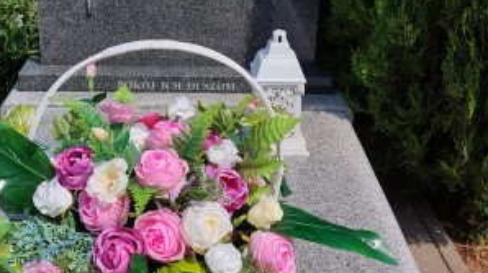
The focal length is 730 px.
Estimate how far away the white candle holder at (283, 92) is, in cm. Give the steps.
Edge pixels: (265, 44), (309, 154)
Physical size ≈ 33.1 cm
Size in the image = √((309 - 265)² + (154 - 44)²) = 118 px
Distance = focal length · physical size / size in the image = 730 · 33.1 / 118 = 204.8 cm
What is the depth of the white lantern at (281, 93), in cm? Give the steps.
Edge pixels: (264, 45), (307, 155)
Physical size ≈ 33.1 cm
Size in the image = √((307 - 264)² + (155 - 45)²) = 118 px
Distance = focal length · physical size / size in the image = 730 · 33.1 / 118 = 204.8 cm
